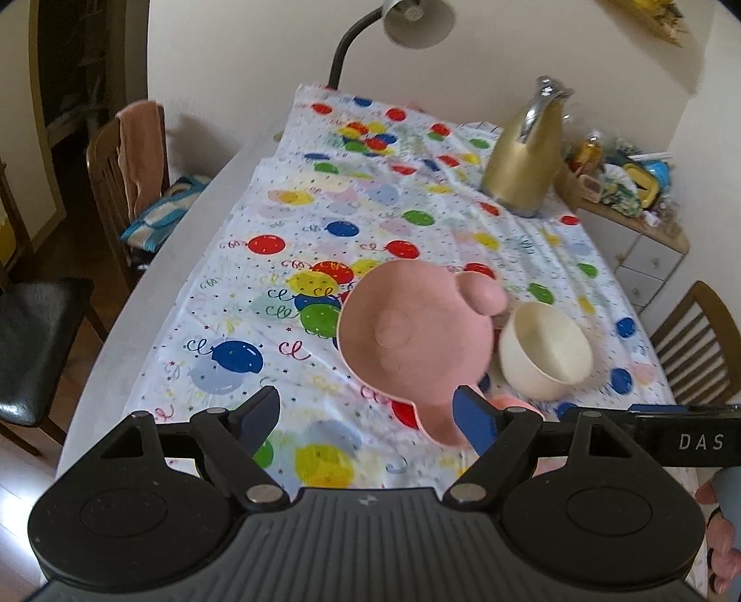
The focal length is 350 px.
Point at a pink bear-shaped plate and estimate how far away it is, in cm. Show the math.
Position in the image: (411, 342)
Edge pixels: (338, 322), (488, 367)
Size in pixels = sqrt((488 - 338)^2 + (367 - 322)^2) = 157 px
Actual size ≈ 15.7 cm
Depth = focal length * actual size / size in pixels = 350 * 15.7 / 157 = 35.0 cm
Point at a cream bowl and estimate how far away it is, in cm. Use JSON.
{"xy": [547, 351], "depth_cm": 38.9}
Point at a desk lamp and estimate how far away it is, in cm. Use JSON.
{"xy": [411, 18], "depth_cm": 49.3}
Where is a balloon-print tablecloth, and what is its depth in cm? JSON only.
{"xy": [323, 195], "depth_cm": 54.2}
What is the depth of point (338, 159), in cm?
65.5
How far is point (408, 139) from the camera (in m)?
0.736
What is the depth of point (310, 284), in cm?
40.5
